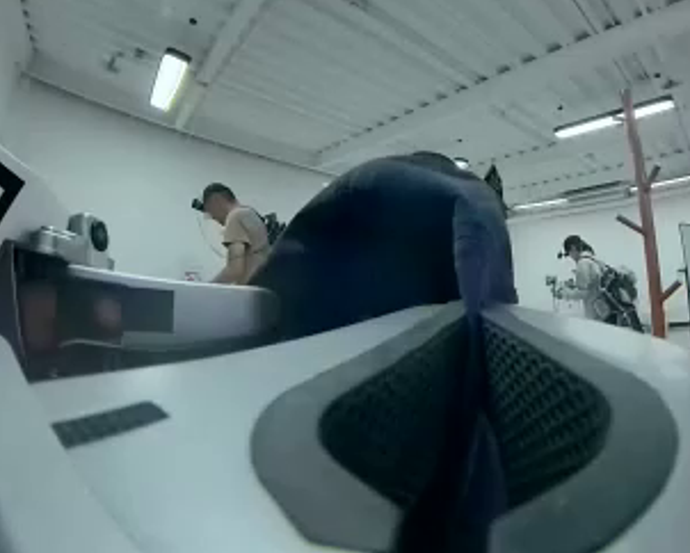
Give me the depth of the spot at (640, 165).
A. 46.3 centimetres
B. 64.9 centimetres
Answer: B
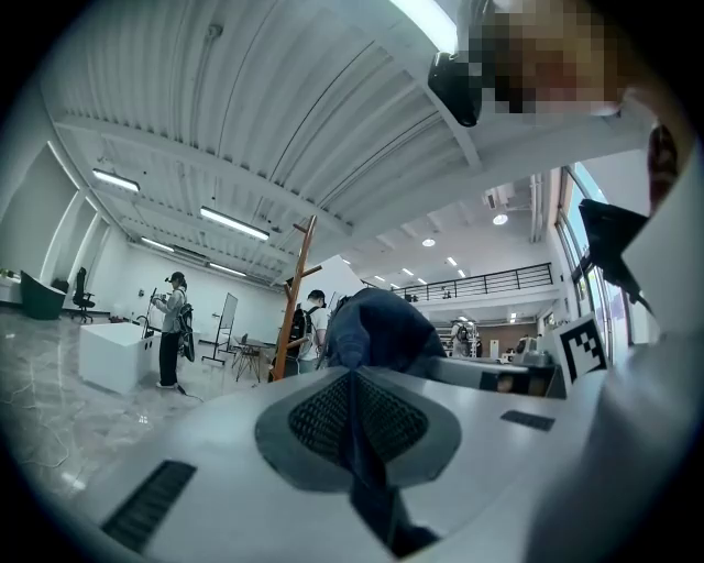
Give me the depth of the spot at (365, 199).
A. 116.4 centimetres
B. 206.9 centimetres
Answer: B
